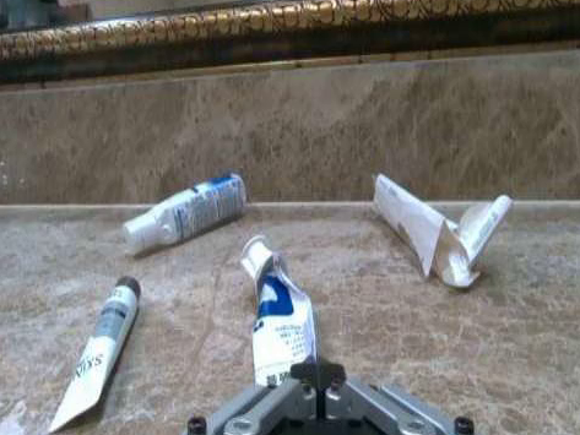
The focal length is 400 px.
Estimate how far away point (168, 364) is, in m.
0.270
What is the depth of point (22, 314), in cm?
33.9
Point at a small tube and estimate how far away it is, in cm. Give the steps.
Position in the image: (118, 313)
Endpoints: (70, 420), (133, 279)
Size in pixels = √((133 - 70)² + (420 - 279)²) = 154 px
Actual size ≈ 10.9 cm
Distance = focal length × actual size / size in pixels = 400 × 10.9 / 154 = 28.3 cm
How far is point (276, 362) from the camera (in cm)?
24.2
